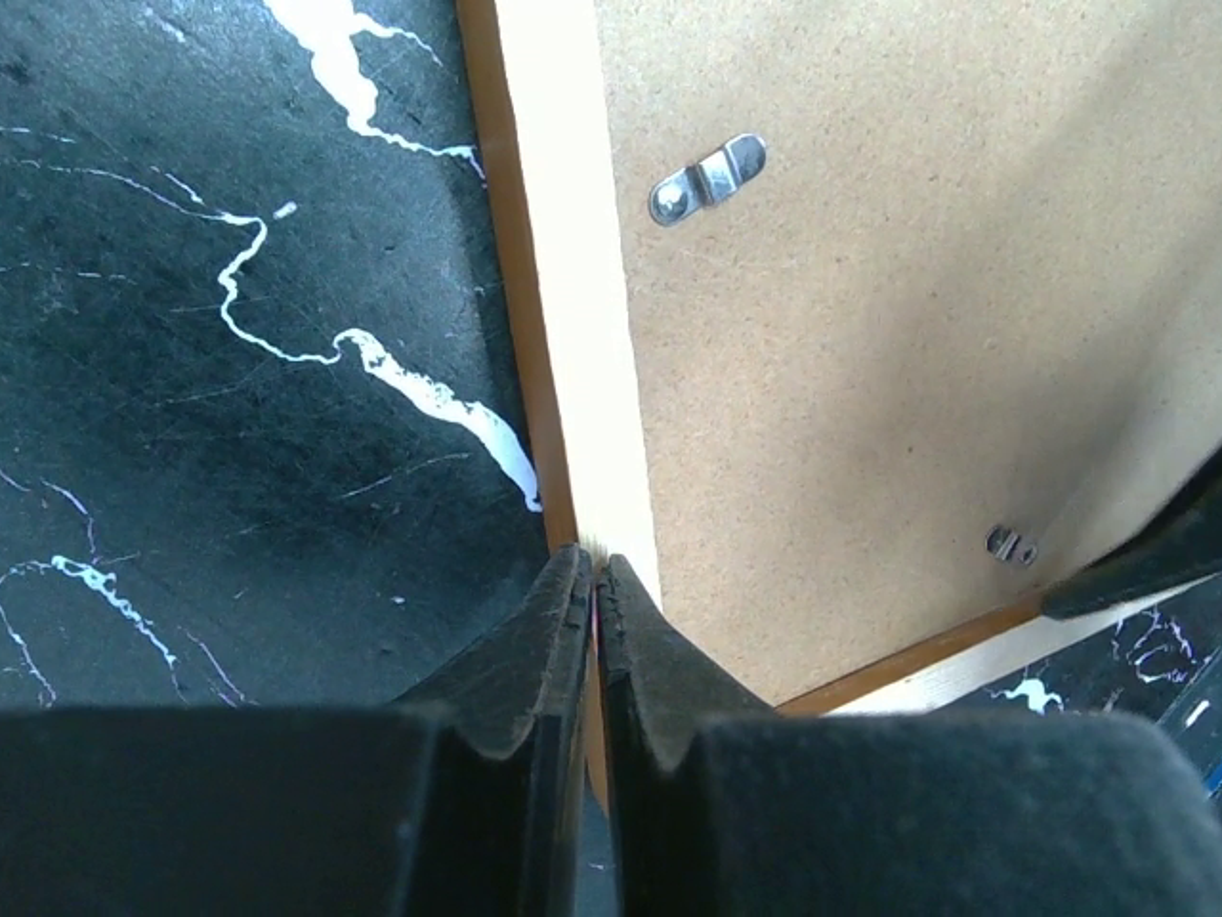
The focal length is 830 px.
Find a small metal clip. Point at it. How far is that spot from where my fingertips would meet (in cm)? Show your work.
Where the fingertips would meet: pixel (592, 565), depth ≈ 14.9 cm
Small metal clip: pixel (701, 186), depth ≈ 14.5 cm
Forward = object depth − fingertip depth = 14.5 − 14.9 = -0.4 cm
Right of the fingertips ≈ 1.9 cm
Down from the fingertips ≈ -6.7 cm
Distance = √(forward² + right² + down²) = √((-0.4)² + 1.9² + (-6.7)²) = 7.0 cm
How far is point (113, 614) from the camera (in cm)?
13.7
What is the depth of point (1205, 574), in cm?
16.6
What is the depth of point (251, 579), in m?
0.14
